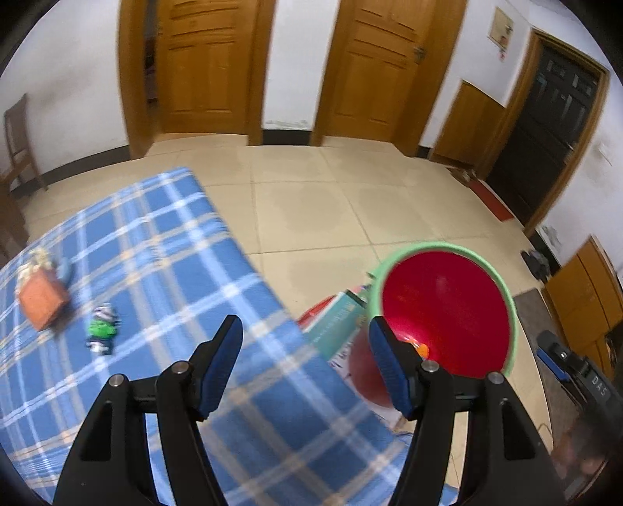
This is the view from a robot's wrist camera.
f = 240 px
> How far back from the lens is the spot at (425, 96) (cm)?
Depth: 146.5 centimetres.
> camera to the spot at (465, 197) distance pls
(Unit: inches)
Somewhere near 64.4 inches.
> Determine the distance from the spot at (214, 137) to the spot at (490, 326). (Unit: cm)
Best guess: 187.5 centimetres.
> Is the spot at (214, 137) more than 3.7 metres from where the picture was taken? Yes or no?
no
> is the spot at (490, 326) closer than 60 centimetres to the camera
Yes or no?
yes
